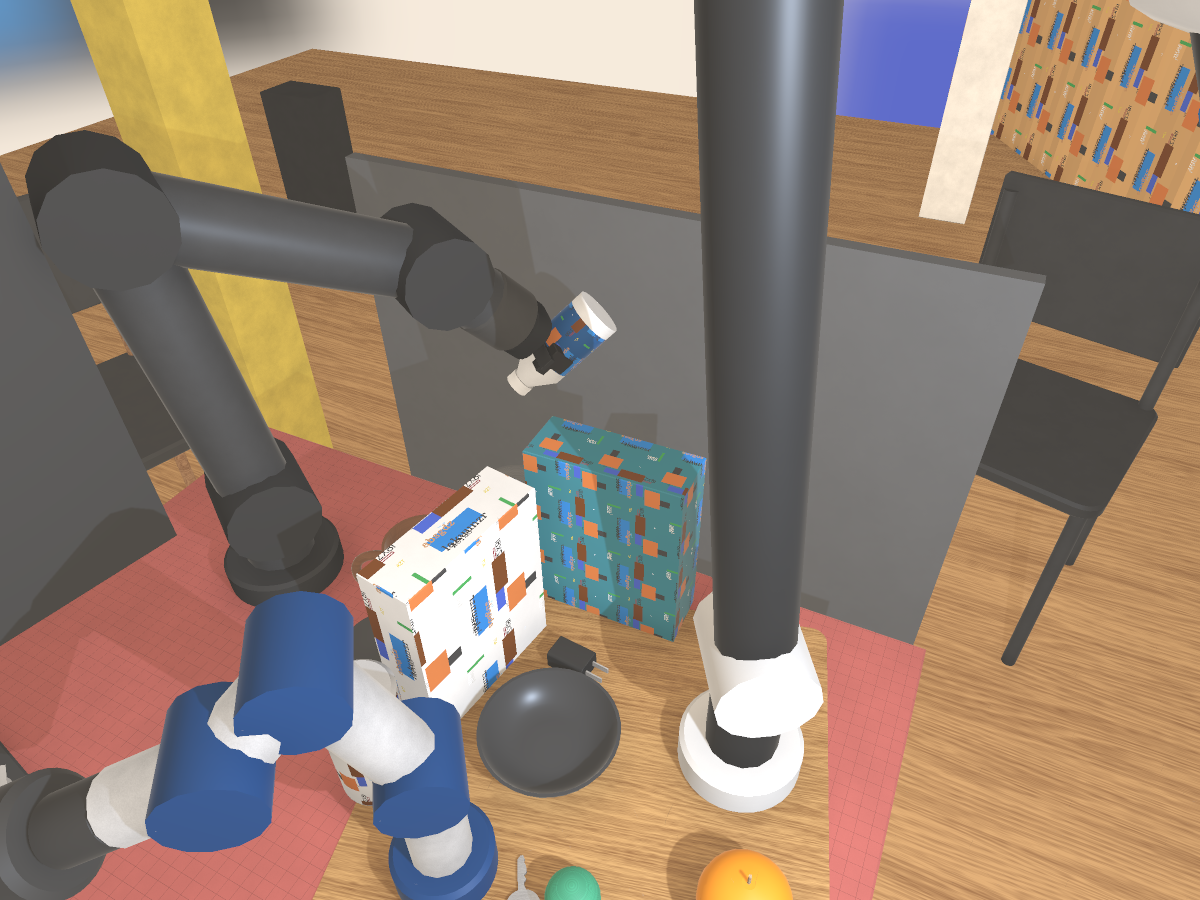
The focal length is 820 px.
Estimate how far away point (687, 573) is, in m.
0.804
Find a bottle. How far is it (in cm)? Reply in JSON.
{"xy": [572, 339], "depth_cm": 92.3}
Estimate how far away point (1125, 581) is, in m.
1.922
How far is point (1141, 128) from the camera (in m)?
3.236
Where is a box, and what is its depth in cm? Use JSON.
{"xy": [617, 524], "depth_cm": 76.1}
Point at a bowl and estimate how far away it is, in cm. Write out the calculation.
Position in the image: (548, 732)
Opposite edges: (476, 733), (620, 733)
Span in pixels = 620 - 476 = 144 px
True span ≈ 12.7 cm
Distance from the camera = focal length × true span / span in pixels = 820 × 12.7 / 144 = 72.3 cm
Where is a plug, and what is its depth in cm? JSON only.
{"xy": [574, 658], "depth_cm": 79.0}
